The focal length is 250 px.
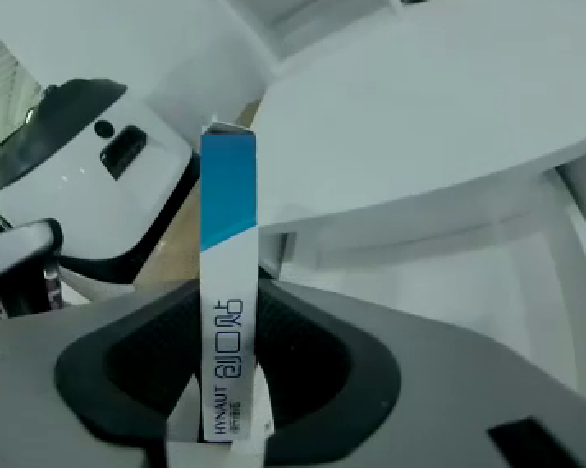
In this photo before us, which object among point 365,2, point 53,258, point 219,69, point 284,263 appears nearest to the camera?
point 53,258

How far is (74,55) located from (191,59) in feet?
1.88

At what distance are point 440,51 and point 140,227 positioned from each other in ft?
2.11

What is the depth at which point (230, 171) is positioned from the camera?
0.09 m

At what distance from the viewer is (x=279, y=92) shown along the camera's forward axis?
390mm

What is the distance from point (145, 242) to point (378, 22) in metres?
0.68

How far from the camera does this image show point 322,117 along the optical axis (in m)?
0.28

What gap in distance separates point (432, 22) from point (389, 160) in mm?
279

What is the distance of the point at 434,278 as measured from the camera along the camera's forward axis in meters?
0.32

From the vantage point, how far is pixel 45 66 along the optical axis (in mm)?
586

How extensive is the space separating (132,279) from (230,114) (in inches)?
24.20

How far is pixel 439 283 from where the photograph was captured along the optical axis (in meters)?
0.31

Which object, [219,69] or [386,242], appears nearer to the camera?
[386,242]

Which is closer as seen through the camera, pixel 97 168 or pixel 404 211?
pixel 404 211

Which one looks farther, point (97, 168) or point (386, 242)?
point (97, 168)

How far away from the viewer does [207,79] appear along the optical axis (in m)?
0.66

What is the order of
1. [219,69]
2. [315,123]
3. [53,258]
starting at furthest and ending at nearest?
1. [219,69]
2. [315,123]
3. [53,258]

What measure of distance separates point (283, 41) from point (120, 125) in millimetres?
474

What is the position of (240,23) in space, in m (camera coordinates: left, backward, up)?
(0.079, -0.338, 0.380)

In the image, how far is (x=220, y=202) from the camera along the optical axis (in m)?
0.09

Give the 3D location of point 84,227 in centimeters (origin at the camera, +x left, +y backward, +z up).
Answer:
(44.8, -43.1, -1.4)

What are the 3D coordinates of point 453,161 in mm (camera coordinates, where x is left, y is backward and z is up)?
(-113, -160, 42)

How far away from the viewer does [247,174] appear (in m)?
0.09
